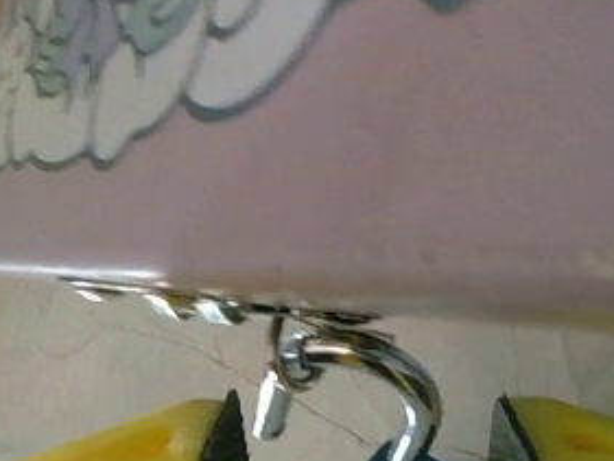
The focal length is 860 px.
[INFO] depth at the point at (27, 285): 30.3 cm
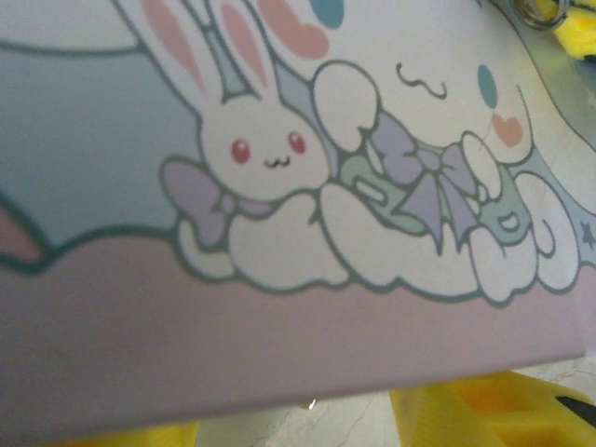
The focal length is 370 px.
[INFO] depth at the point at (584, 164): 7.7 cm
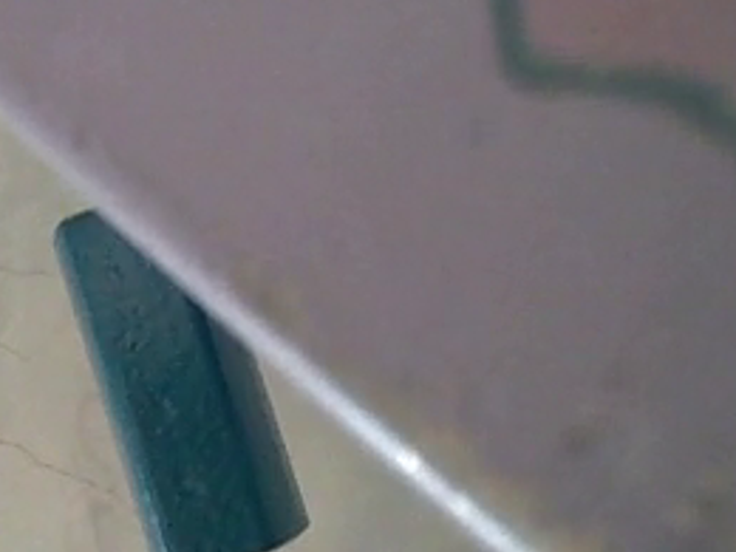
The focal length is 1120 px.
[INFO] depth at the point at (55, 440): 14.1 cm
